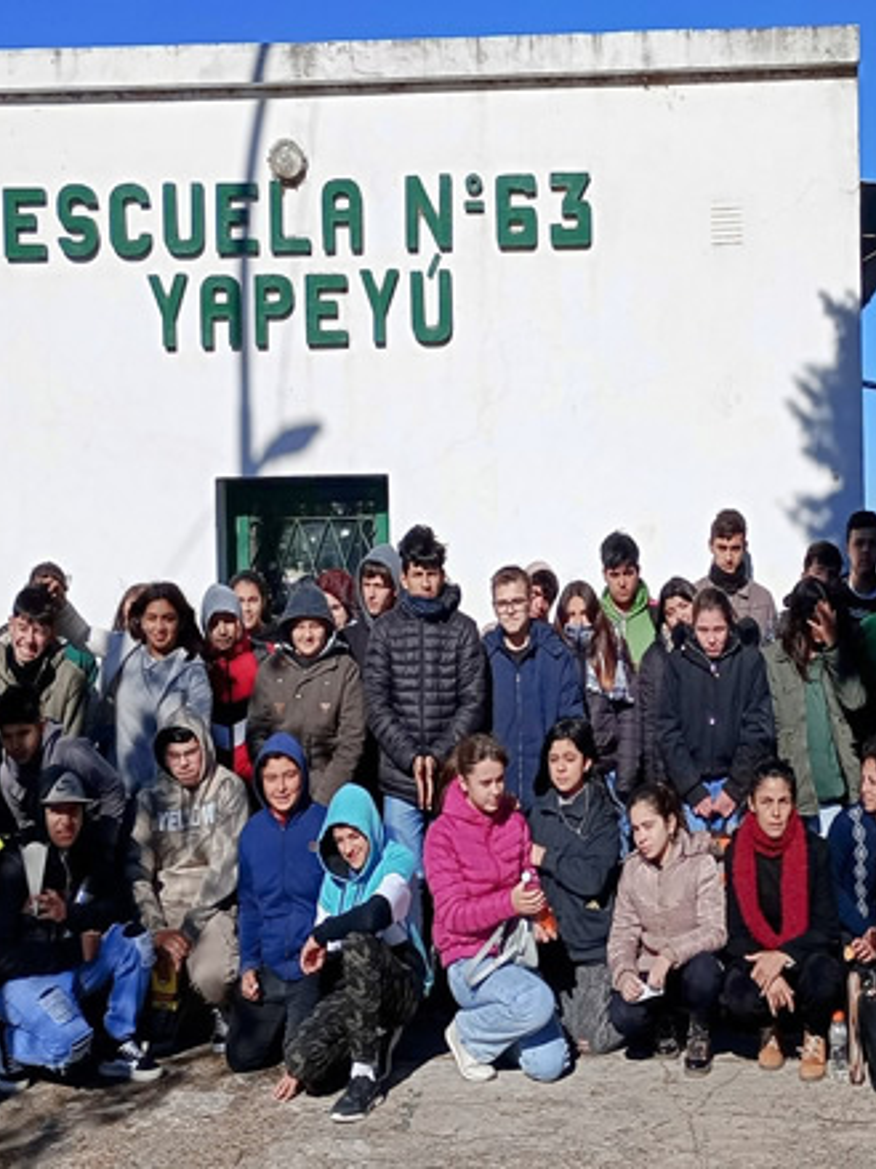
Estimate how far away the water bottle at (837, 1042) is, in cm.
585.5
